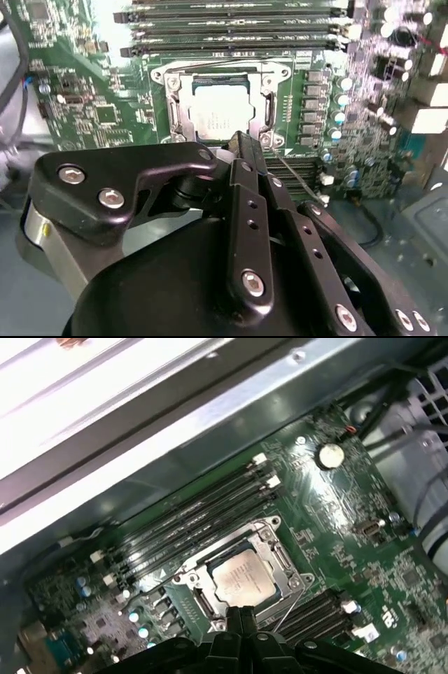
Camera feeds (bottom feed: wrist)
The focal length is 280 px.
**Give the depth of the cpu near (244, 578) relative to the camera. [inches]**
~8.8 inches

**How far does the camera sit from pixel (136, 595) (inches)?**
~9.2 inches

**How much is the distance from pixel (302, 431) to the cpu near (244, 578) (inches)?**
~5.1 inches

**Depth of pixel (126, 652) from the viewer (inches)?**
~9.2 inches

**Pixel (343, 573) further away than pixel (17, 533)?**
yes

